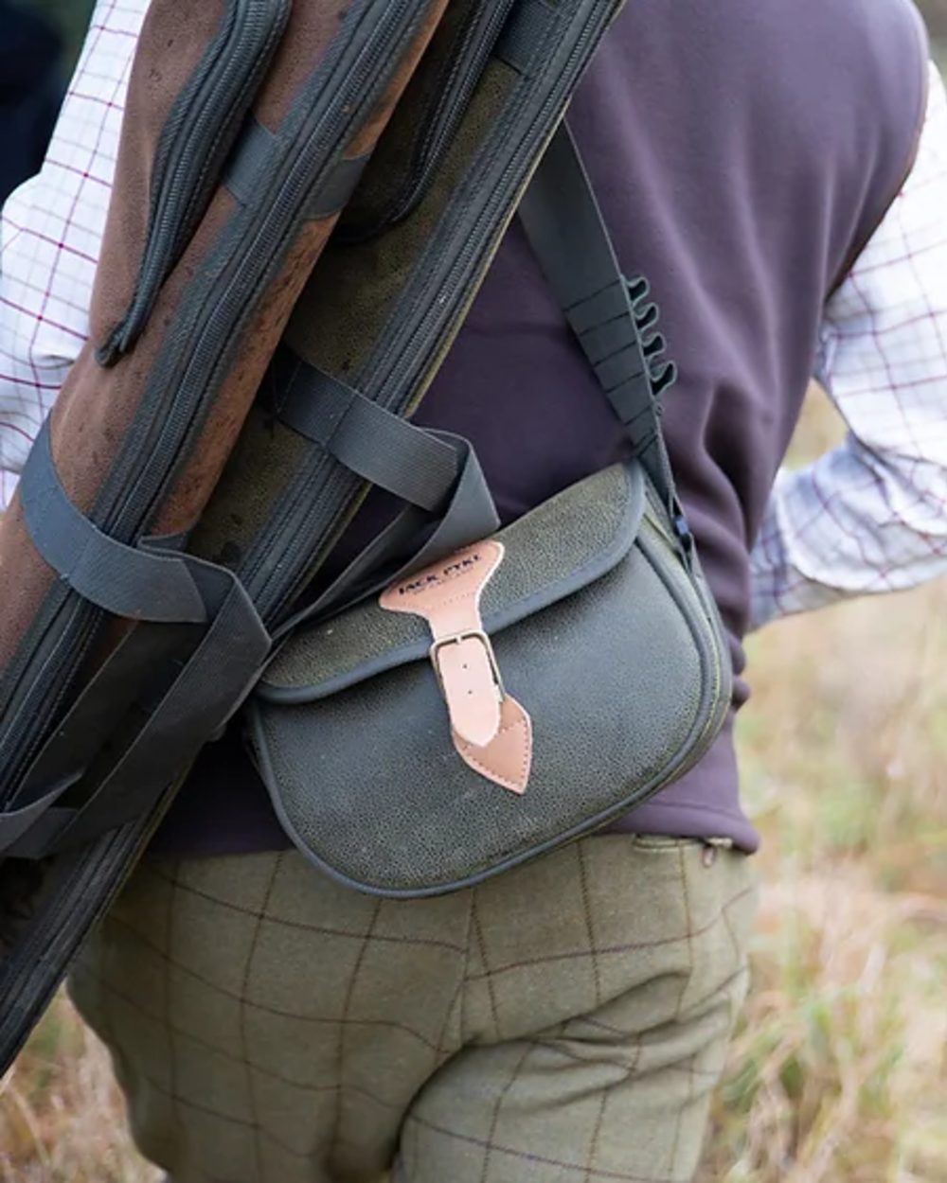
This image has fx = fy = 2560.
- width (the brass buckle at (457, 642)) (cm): 4
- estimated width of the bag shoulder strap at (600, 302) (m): 0.05
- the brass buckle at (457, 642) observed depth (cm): 147
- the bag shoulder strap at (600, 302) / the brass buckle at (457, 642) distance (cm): 22
